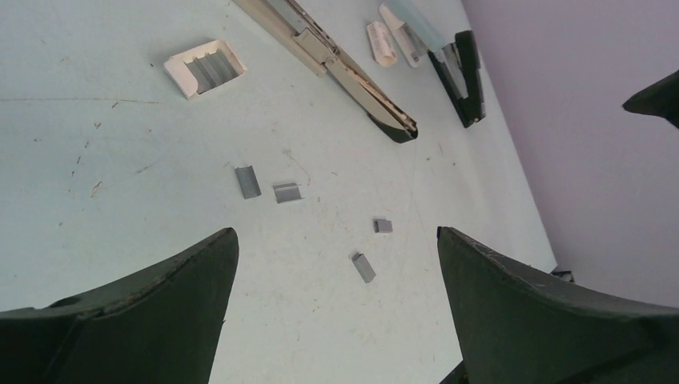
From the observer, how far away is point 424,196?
17.78 inches

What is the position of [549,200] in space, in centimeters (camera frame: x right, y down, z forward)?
(45.9, 1.6, 75.3)

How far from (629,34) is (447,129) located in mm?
413

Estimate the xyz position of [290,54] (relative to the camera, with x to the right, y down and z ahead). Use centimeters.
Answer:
(-5.3, -14.5, 35.9)

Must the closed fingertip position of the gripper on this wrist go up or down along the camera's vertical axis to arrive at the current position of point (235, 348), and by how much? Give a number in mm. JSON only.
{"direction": "down", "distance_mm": 91}

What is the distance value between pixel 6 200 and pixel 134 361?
0.175 metres

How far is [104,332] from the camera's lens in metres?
0.065

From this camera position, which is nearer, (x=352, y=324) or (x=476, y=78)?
(x=352, y=324)

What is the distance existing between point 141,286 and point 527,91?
0.853 meters

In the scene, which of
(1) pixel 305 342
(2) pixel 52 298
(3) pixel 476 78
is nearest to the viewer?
(2) pixel 52 298

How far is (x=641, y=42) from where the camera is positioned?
61.9 centimetres

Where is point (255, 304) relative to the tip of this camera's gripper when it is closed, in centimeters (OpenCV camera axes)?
(-6.3, 6.6, 10.8)

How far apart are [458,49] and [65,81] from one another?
527 mm

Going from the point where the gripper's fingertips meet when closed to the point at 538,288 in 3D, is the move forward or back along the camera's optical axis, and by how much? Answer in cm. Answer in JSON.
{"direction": "back", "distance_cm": 6.9}

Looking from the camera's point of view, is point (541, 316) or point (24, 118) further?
point (24, 118)

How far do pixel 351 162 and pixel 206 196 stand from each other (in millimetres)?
166

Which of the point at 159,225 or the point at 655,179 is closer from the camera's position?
the point at 159,225

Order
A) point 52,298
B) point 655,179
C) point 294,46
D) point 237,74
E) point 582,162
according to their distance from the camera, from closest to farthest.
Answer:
point 52,298 < point 237,74 < point 294,46 < point 655,179 < point 582,162

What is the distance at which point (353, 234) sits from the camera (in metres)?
0.345

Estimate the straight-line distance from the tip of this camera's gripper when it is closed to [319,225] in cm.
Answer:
17.2

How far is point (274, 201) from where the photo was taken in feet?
0.965

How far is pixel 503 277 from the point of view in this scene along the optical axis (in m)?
0.090

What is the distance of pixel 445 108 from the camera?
1.864ft

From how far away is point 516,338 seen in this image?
0.083 m

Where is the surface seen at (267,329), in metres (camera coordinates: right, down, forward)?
(-0.055, 0.102, 0.258)

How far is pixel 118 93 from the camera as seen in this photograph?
0.234 m

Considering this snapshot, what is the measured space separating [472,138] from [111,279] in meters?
0.562
